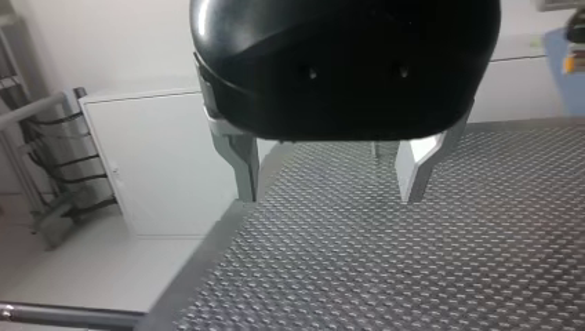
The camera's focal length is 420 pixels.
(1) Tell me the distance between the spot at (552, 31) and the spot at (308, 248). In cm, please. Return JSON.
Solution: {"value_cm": 113.0}
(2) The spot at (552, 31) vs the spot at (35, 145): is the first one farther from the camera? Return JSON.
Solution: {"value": false}
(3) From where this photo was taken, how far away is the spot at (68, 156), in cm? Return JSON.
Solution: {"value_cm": 219.0}
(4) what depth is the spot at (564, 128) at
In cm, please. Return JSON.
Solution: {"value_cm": 84.6}
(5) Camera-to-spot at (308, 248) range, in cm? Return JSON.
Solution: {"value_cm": 61.5}
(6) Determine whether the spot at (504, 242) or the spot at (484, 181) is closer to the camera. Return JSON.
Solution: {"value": "spot at (504, 242)"}
